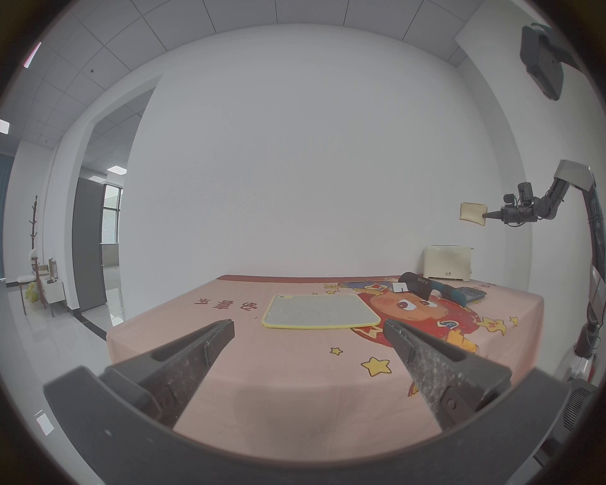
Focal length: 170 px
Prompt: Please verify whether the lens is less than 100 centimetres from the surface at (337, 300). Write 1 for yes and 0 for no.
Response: 1

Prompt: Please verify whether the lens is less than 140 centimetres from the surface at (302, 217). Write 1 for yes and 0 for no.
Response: 1

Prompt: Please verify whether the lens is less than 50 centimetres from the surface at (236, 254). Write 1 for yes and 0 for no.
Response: 0

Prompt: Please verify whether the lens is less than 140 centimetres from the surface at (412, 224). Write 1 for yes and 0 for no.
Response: 1

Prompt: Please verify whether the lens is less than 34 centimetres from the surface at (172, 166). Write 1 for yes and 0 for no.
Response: 0

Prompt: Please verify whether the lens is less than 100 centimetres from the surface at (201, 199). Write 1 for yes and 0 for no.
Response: 1

